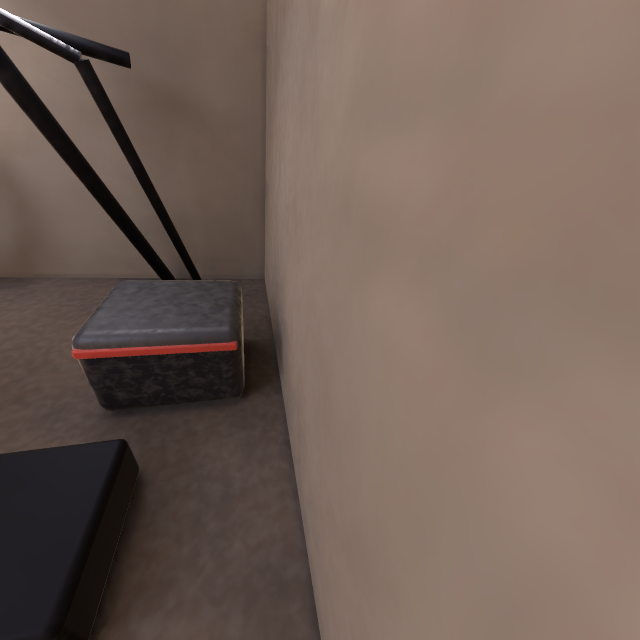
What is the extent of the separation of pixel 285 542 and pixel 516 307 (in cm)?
112.9

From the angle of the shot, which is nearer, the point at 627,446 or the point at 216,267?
the point at 627,446

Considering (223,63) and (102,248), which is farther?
(102,248)

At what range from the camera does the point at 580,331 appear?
0.147 m

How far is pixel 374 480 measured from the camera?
0.403 metres

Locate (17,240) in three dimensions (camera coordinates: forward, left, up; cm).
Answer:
(203.4, 224.8, 59.1)

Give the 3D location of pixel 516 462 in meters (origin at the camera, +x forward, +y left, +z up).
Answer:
(0.185, -0.133, -0.096)

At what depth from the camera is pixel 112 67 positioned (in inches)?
65.44

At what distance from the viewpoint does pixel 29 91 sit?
1.268 meters

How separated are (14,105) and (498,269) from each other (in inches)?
108.79

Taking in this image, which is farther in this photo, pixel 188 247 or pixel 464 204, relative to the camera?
pixel 188 247

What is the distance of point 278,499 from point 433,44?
1280 mm

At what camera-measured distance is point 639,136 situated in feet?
0.404

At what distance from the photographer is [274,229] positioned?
164.5cm

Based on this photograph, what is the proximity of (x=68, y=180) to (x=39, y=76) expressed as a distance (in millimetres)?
558

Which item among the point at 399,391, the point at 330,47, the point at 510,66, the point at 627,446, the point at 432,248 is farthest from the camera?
the point at 330,47

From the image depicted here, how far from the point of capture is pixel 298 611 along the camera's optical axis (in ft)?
2.688

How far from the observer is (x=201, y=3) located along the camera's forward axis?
1.602 meters

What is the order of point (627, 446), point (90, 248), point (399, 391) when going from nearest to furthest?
point (627, 446) → point (399, 391) → point (90, 248)

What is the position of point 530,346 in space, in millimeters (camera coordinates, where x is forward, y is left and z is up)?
(174, -133, -17)

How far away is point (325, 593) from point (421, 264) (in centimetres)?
88.4

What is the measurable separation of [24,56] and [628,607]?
9.338 ft

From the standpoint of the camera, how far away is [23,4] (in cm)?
146.3
